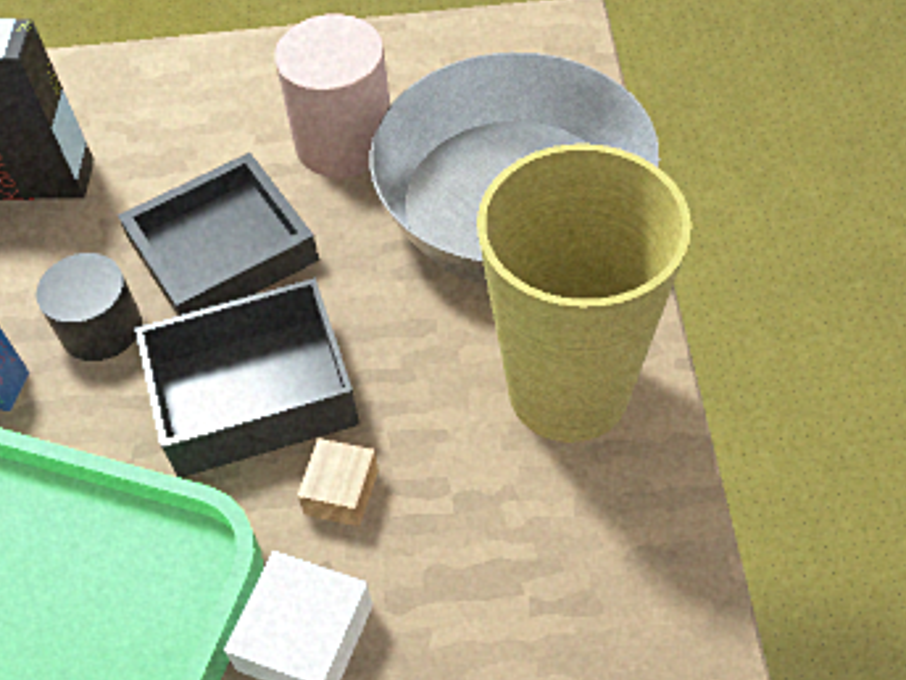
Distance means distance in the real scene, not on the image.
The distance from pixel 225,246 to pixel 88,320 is 8.2 cm.
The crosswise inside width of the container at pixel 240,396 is 5.9 cm.
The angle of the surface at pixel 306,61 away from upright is 90°.
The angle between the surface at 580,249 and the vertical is 6°.
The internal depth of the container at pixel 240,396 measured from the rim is 2.6 cm.
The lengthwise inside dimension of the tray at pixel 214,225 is 6.2 cm.
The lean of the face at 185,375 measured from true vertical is 90°.
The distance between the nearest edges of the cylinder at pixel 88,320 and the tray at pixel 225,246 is 1.4 cm.
